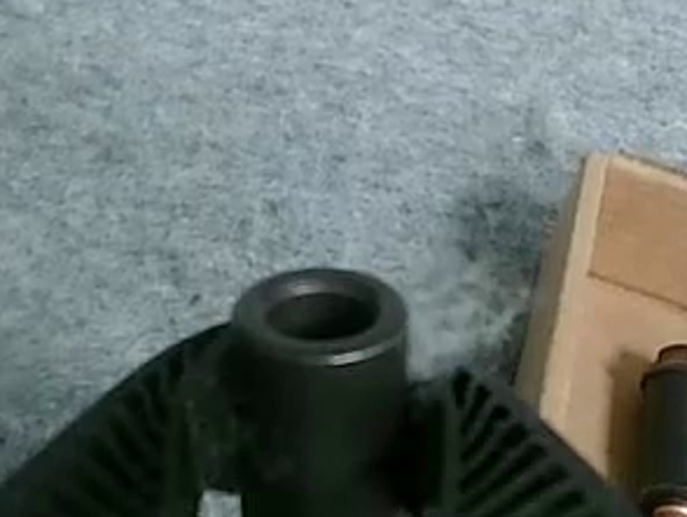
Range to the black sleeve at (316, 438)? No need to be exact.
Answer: 12 cm
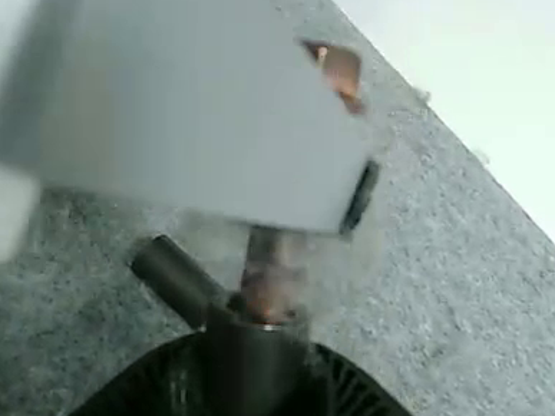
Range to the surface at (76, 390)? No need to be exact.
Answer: 19 cm
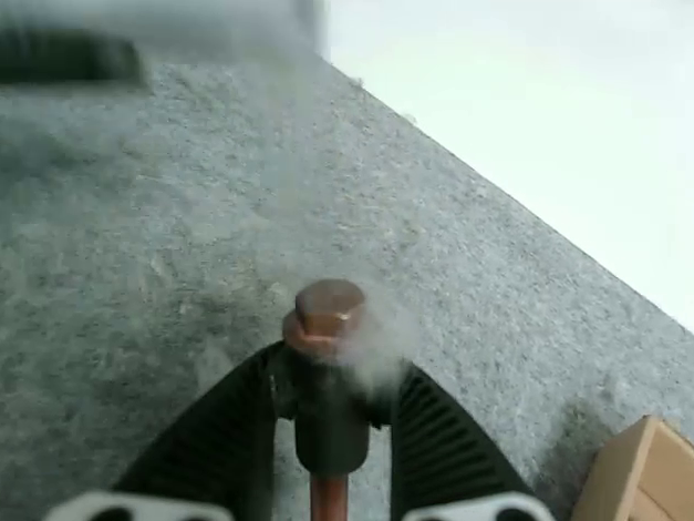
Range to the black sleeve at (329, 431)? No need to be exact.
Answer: 12 cm
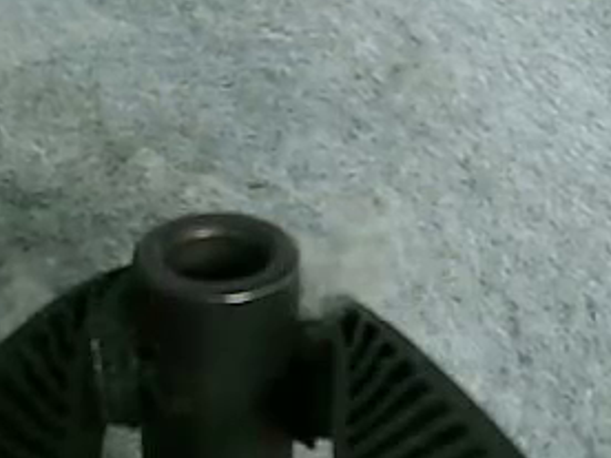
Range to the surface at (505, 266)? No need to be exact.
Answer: 29 cm
